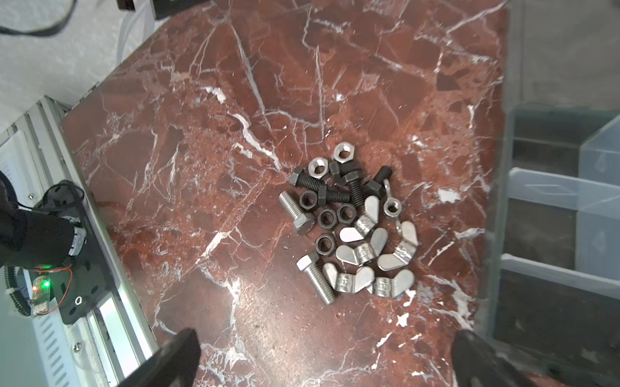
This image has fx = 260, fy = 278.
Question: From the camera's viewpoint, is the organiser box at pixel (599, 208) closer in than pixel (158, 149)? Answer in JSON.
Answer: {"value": true}

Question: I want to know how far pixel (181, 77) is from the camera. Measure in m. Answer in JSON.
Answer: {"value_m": 0.429}

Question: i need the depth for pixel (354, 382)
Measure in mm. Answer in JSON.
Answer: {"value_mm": 236}

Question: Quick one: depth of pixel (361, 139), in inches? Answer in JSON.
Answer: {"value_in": 12.0}

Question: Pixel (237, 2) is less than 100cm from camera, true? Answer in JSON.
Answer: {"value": true}

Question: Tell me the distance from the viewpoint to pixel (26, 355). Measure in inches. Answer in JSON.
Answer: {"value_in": 13.5}

